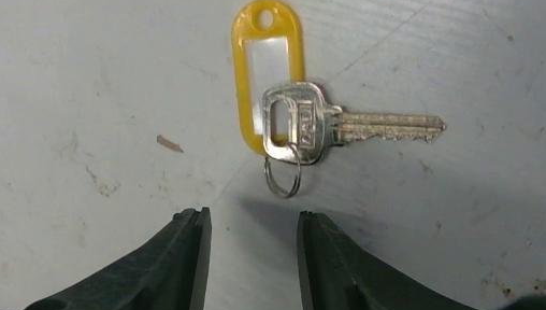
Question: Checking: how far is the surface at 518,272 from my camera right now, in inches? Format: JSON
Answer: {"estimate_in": 5.0}

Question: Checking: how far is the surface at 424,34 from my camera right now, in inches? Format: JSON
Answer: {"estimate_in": 4.9}

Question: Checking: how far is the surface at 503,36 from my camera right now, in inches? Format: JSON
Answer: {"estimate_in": 4.6}

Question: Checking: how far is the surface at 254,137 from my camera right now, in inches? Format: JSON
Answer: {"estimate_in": 6.0}

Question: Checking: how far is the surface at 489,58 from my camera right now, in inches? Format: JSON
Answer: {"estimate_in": 4.7}

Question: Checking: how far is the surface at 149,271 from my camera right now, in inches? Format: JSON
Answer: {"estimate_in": 3.6}

